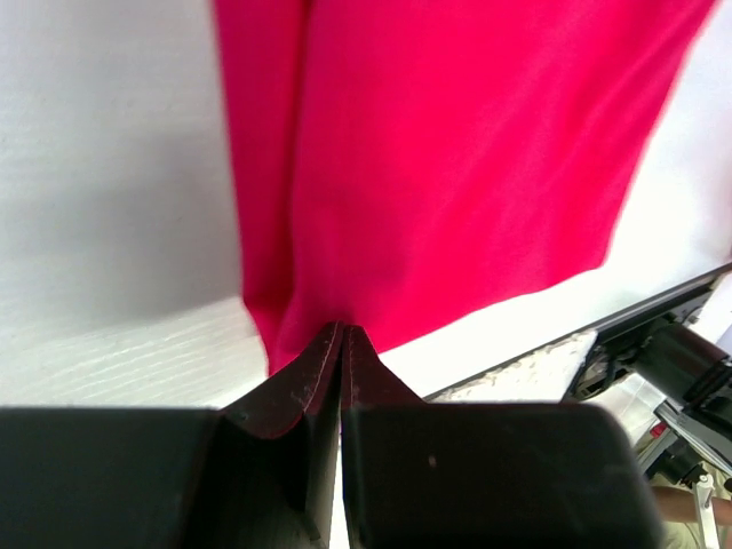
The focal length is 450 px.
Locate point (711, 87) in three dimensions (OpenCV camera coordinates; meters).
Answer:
(0.191, -0.106, 0.241)

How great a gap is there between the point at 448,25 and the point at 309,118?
5.1cm

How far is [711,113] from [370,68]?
242mm

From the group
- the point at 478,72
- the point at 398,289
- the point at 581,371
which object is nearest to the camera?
the point at 478,72

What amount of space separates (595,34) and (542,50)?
0.031 metres

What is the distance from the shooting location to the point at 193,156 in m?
0.122

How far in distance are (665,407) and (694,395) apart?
0.315 metres

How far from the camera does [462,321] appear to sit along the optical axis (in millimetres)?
247

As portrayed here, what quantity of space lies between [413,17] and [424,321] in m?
0.128

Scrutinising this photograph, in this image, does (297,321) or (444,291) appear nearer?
(297,321)

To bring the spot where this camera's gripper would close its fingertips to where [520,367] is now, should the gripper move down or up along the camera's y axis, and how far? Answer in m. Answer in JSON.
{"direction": "down", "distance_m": 0.046}

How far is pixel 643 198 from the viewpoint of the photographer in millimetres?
273

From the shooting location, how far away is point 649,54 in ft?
0.630

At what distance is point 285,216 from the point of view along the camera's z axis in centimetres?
14.5

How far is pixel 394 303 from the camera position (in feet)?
0.619

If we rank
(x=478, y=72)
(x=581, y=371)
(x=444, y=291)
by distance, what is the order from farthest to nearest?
(x=581, y=371)
(x=444, y=291)
(x=478, y=72)

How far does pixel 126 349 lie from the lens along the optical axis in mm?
146

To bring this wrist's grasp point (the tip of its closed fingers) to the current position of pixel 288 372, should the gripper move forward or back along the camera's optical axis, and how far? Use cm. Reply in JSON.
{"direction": "back", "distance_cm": 4.9}

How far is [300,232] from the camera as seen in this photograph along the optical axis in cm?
14.8

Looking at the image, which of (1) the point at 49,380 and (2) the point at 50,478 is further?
(1) the point at 49,380

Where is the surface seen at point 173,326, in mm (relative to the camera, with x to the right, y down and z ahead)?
(-63, 15, 150)

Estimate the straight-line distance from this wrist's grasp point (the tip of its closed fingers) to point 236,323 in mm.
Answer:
43

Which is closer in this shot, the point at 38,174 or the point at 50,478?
the point at 50,478

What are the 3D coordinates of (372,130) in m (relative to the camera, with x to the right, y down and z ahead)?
(0.003, -0.047, 0.140)

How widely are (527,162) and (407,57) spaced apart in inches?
3.24

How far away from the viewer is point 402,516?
2.9cm

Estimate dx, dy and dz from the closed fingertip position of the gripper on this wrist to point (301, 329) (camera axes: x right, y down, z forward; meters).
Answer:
(-0.017, 0.001, 0.015)
